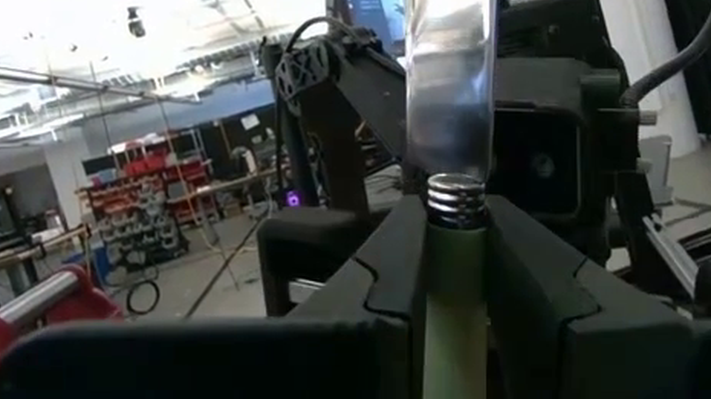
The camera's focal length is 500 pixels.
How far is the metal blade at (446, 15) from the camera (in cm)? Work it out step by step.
Real span ≈ 1.8 cm
Endpoints: (406, 15), (496, 16)
Span in pixels = sqrt((496 - 406)^2 + (16 - 15)^2) = 90 px
Distance from the camera = focal length * real span / span in pixels = 500 * 1.8 / 90 = 10.0 cm
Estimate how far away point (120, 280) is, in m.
4.668
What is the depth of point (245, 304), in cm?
351.6
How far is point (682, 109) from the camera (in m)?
4.210
